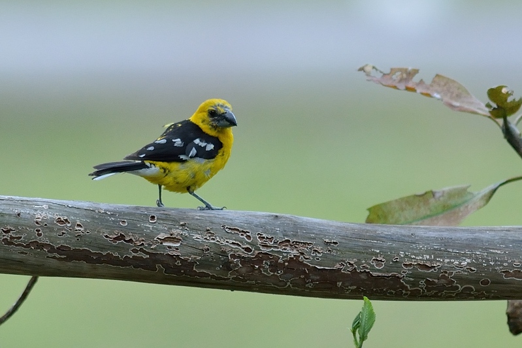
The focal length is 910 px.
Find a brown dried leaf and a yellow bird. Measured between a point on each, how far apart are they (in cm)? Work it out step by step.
Brown dried leaf: pixel (430, 90), depth ≈ 99.8 cm
Yellow bird: pixel (183, 153), depth ≈ 103.8 cm
Offset in the image plane ≈ 28.2 cm
Depth offset = 103.8 - 99.8 = 4.0 cm
Straight-line distance = √(offset in the image plane² + depth offset²) = √(28.2² + 4.0²) = 28.5 cm
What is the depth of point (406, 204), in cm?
94.7
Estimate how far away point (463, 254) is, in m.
0.852
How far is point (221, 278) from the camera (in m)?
0.839
